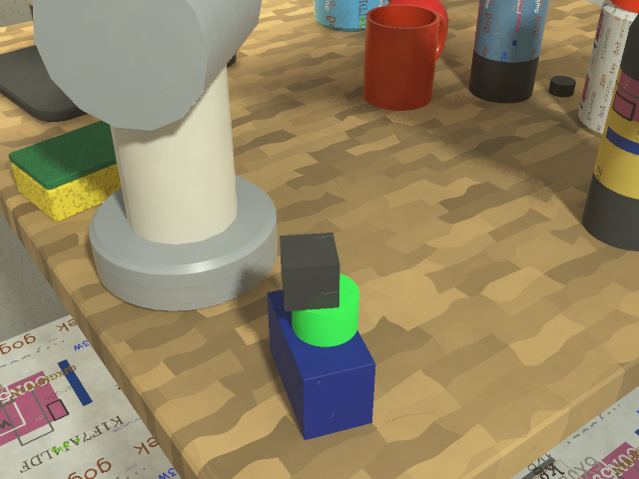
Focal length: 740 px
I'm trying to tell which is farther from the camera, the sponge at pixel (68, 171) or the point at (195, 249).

Of the two, the sponge at pixel (68, 171) and the point at (195, 249), the farther is the sponge at pixel (68, 171).

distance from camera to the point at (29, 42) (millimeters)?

The estimated depth of the point at (29, 42) from the camera is 808 mm.

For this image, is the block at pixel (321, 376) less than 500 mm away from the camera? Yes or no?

yes

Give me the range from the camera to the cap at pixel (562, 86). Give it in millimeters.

The depth of the cap at pixel (562, 86) is 686 mm.

